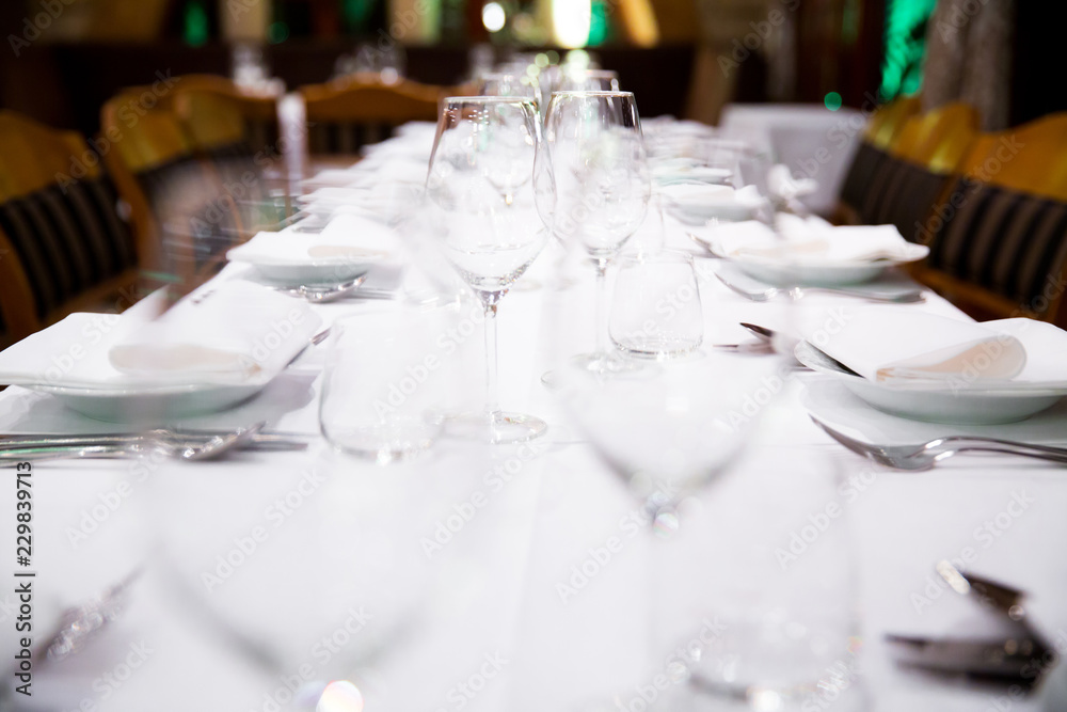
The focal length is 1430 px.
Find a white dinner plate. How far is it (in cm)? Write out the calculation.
Position in the image: (149, 400)
Opposite edges: (26, 388), (265, 385)
Span in the image = sqrt((265 - 26)^2 + (388 - 385)^2) = 239 px
True span ≈ 15.4 cm
Distance = focal length * true span / span in the image = 1430 * 15.4 / 239 = 92.1 cm
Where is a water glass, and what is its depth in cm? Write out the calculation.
Position in the image: (387, 381)
Opposite edges: (362, 456), (413, 306)
Span in the image = sqrt((413 - 362)^2 + (456 - 306)^2) = 158 px
True span ≈ 8.8 cm
Distance = focal length * true span / span in the image = 1430 * 8.8 / 158 = 79.6 cm
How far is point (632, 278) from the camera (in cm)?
102.2
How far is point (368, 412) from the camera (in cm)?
80.9
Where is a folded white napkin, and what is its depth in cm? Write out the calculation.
Position in the image: (815, 243)
Opposite edges: (715, 239), (928, 250)
Span in the image = sqrt((928 - 715)^2 + (250 - 239)^2) = 213 px
True span ≈ 20.9 cm
Distance = focal length * true span / span in the image = 1430 * 20.9 / 213 = 140.3 cm
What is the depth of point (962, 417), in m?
0.927
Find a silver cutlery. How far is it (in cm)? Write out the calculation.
Position in the image: (839, 291)
Opposite edges: (719, 281), (924, 298)
Span in the image = sqrt((924 - 719)^2 + (298 - 281)^2) = 206 px
True span ≈ 18.5 cm
Distance = focal length * true span / span in the image = 1430 * 18.5 / 206 = 128.4 cm
